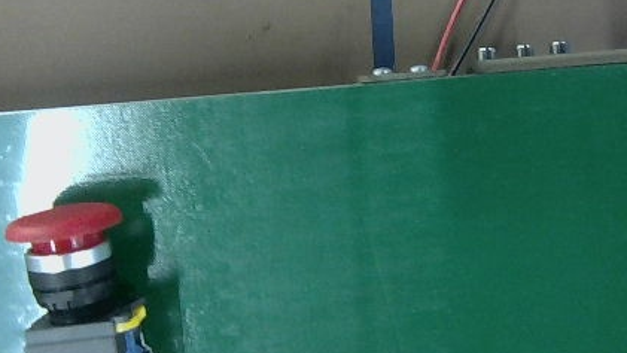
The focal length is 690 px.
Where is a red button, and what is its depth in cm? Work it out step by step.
Position in the image: (64, 228)
Opposite edges: (59, 205), (69, 250)
Size in the image = √((69 - 59)² + (250 - 205)²) = 46 px
Physical size ≈ 1.7 cm
Depth = focal length · physical size / size in the image = 690 · 1.7 / 46 = 25.5 cm
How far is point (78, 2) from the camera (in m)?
0.321
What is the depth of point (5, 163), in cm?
26.1
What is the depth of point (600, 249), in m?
0.269
